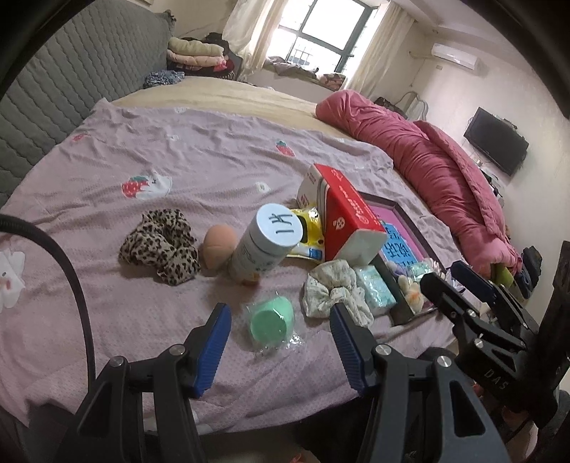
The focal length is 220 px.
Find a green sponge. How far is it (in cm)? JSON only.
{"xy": [270, 320], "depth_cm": 20.0}
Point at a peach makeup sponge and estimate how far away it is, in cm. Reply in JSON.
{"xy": [217, 249], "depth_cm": 24.2}
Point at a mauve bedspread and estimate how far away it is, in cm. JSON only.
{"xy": [106, 150], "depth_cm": 31.9}
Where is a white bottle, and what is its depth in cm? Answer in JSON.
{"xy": [263, 242], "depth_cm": 19.1}
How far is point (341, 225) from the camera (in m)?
0.287
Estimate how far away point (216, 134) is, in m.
0.494
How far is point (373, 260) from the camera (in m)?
0.340
